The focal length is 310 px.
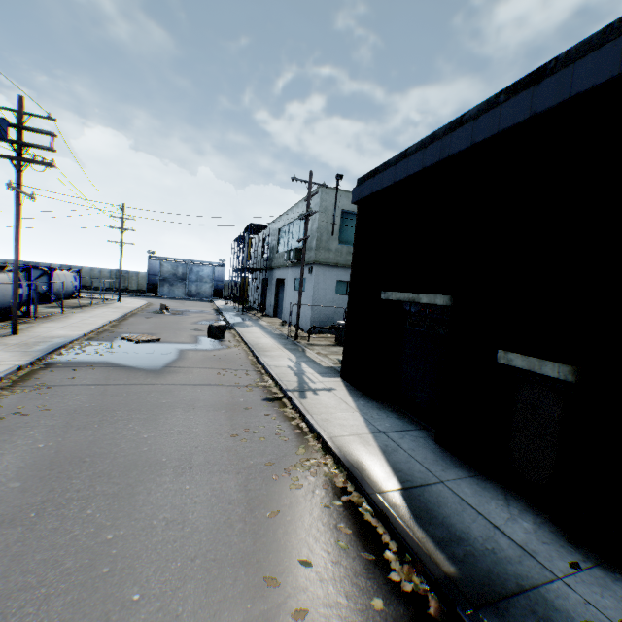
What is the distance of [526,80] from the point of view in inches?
212

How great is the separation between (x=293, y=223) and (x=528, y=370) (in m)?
23.6

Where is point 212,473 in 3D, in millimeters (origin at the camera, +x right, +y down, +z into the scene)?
(-1715, 2830, 5406)

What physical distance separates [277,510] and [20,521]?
333 cm

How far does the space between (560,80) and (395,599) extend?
6210 mm

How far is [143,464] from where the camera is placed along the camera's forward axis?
18.0ft

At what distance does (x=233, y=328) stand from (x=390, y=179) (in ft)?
56.4

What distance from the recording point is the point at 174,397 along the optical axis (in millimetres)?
8625

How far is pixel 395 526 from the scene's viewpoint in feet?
14.1

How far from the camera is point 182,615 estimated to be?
122 inches

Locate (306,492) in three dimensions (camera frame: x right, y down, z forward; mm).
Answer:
(-72, 2998, 5145)

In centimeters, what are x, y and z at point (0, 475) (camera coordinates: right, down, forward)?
(-486, 258, 487)

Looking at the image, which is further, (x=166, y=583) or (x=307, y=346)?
(x=307, y=346)

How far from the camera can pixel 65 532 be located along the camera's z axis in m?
3.94

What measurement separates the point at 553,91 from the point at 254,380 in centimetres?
995

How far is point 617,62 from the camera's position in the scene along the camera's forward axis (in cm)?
312

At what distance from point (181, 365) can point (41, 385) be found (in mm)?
4080

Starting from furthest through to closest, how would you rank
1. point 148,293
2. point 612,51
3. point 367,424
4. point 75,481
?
1. point 148,293
2. point 367,424
3. point 75,481
4. point 612,51

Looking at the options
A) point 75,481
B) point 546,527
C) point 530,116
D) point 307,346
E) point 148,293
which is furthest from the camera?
point 148,293

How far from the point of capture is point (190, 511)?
176 inches

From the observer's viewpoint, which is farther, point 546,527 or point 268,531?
point 546,527

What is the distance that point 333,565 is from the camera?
3.82 metres

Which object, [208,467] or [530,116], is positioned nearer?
[530,116]
